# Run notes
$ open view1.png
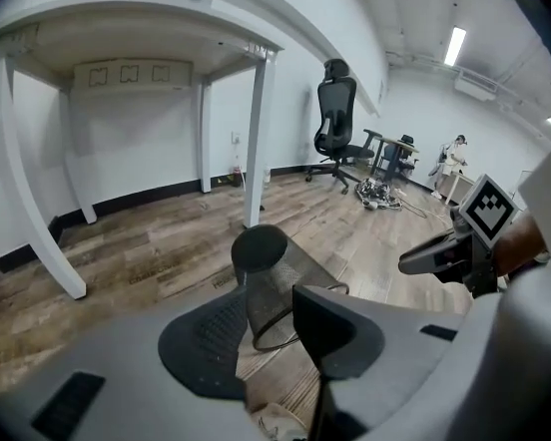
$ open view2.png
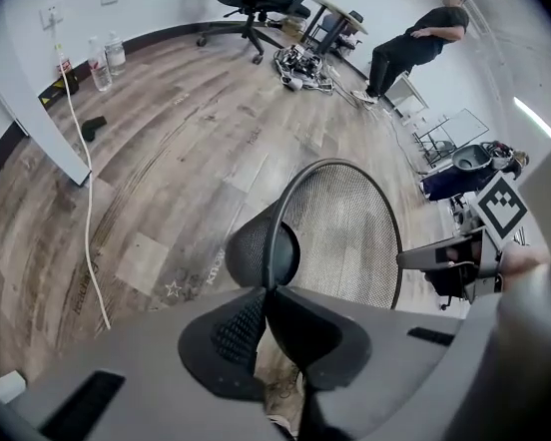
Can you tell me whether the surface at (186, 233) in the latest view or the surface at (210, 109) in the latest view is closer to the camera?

the surface at (186, 233) in the latest view

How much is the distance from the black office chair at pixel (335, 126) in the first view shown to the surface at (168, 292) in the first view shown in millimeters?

1629 mm

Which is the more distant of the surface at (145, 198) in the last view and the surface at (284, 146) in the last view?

the surface at (284, 146) in the last view

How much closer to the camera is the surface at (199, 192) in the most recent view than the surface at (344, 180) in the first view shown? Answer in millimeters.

1056 mm

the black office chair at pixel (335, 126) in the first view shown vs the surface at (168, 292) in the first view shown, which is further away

the black office chair at pixel (335, 126) in the first view shown

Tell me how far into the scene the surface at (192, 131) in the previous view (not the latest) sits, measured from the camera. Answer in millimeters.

743 mm

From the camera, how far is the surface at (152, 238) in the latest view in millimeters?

277 mm

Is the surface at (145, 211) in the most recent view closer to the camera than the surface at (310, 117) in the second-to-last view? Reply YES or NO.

YES

